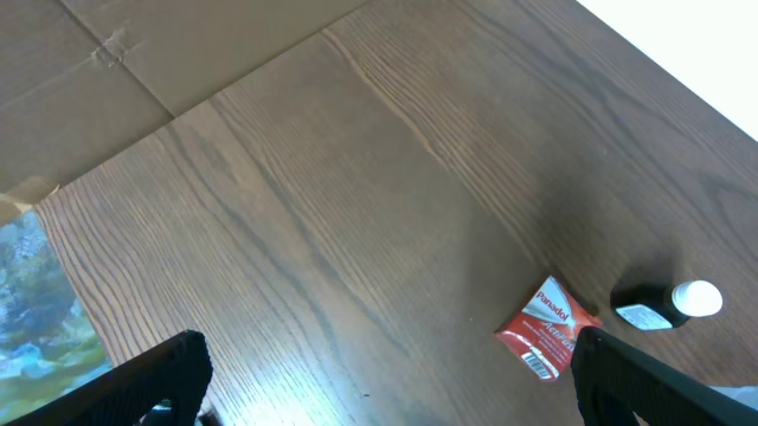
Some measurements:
> When the red packet @ x=540, y=333 is pulled away from the white cap @ x=695, y=295, which side of the red packet @ x=540, y=333 goes first, right or left?
Left
> If paper is unrolled rightward across the image from beyond both, which of the red packet @ x=540, y=333 or the white cap @ x=695, y=295 vanishes under it second?
The white cap
